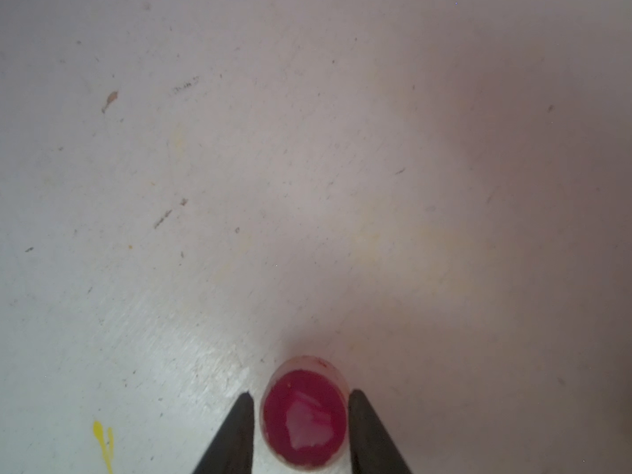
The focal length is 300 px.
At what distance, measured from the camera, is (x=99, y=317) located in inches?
4.80

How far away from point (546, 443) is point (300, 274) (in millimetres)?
102

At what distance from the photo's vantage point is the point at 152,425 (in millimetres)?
117

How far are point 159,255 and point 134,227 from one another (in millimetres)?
16

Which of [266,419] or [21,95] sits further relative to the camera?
[21,95]

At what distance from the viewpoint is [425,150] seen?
117 mm

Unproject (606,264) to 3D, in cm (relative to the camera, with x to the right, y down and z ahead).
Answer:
(10.2, 0.9, 11.0)

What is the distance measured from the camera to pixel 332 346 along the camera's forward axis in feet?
0.375

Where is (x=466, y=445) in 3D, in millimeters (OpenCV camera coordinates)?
(54, 70, 108)

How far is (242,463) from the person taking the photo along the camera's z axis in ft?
0.248

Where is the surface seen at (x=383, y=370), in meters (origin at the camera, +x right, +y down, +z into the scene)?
(0.025, 0.047, 0.112)

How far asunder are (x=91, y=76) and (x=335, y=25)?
0.111 m

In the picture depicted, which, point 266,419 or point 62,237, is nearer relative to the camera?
point 266,419

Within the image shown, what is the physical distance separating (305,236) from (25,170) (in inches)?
5.16

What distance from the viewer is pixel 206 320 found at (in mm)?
119

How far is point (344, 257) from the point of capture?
0.382ft

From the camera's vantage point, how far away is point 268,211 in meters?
0.120

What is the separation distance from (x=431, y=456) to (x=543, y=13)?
0.160m

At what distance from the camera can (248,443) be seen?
0.083m

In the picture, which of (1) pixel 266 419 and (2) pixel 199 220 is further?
(2) pixel 199 220

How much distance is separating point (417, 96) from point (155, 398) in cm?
15.4
